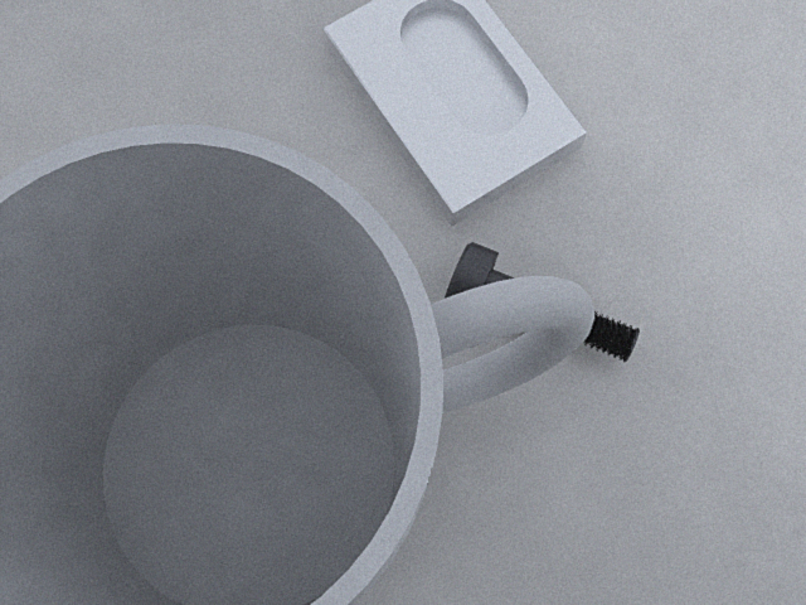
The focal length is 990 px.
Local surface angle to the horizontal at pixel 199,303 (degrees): 85
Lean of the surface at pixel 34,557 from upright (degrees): 2
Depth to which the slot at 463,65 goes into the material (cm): 0.5
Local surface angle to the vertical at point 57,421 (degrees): 4
